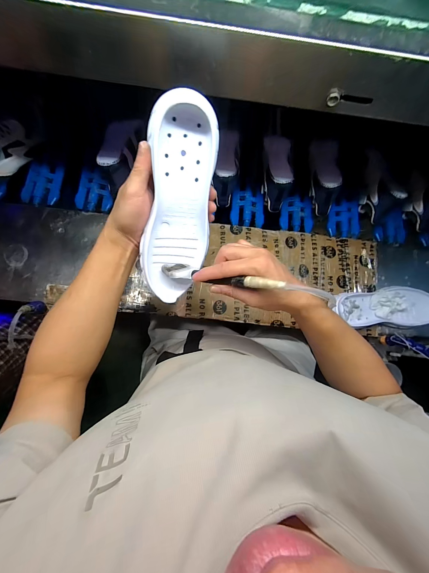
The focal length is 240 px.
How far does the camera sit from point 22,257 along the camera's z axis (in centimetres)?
56.6

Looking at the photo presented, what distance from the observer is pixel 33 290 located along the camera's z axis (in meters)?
0.56

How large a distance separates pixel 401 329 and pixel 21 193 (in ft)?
3.45

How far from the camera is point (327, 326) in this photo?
0.33 metres

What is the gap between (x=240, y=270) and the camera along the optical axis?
0.30 metres

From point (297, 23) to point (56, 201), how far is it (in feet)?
2.12

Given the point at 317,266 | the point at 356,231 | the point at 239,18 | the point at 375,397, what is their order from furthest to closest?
the point at 356,231 → the point at 317,266 → the point at 375,397 → the point at 239,18

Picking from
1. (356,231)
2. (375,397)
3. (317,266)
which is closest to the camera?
(375,397)

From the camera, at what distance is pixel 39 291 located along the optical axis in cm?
55.9

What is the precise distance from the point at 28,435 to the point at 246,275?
28.2 cm

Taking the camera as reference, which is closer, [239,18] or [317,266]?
[239,18]

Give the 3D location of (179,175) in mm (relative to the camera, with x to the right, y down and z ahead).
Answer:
(-46, -145, 311)

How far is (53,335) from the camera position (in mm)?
309

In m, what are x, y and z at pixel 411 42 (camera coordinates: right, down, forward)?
(0.223, -0.276, 0.270)

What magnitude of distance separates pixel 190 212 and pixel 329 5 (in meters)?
0.28

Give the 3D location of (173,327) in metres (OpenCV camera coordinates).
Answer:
(-0.121, 0.122, 0.705)

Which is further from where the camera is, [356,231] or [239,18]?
[356,231]

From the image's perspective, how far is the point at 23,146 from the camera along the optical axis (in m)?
0.62

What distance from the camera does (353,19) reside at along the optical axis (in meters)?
0.27

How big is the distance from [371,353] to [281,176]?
443mm

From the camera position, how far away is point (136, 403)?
269mm

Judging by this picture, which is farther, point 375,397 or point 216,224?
point 216,224

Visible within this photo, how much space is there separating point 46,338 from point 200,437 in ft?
0.78
